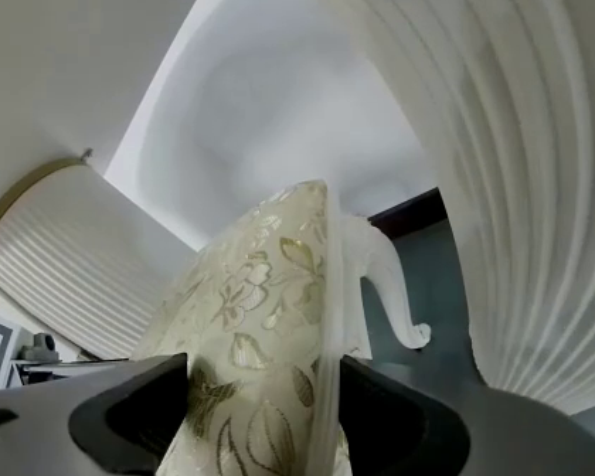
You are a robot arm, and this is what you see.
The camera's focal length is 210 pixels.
- Compare point (108, 142) with point (98, 244): which one is closer to the camera? Format: JSON
- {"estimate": "point (98, 244)"}
- How much is the distance from point (98, 244) to point (241, 160) (cm)? Format: JSON
- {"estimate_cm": 39.9}
- Find the depth of point (417, 292). (in cm) Format: JSON
- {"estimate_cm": 48.5}
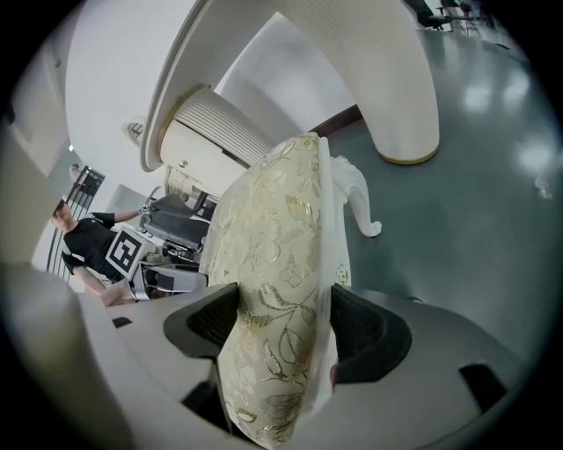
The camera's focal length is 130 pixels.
- Compare point (253, 156) with point (178, 240): which one is closer to the camera? Format: JSON
- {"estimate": "point (253, 156)"}
- How much is the distance from point (178, 240) to point (215, 186) (cm)? Format: JSON
- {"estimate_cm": 156.0}
- Find the depth of point (383, 184). (in cm) Format: JSON
- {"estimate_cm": 43.6}
